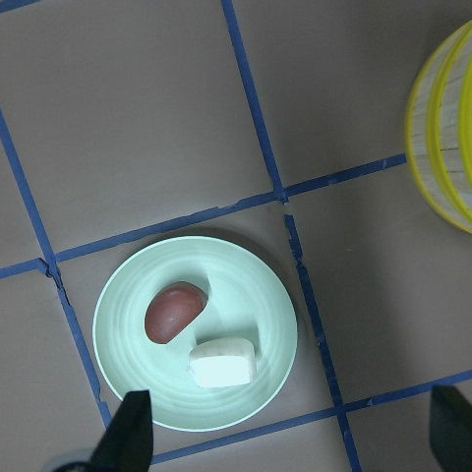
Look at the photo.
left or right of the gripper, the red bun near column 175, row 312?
Left.
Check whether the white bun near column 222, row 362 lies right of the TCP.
Nope.
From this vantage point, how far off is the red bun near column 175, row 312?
42.5cm.
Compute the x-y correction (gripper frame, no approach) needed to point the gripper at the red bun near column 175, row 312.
Left 8.5cm / down 4.0cm.
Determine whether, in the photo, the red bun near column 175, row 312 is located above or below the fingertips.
Above.
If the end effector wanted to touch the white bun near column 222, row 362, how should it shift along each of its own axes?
Left 4.1cm / down 8.9cm / forward 26.2cm.
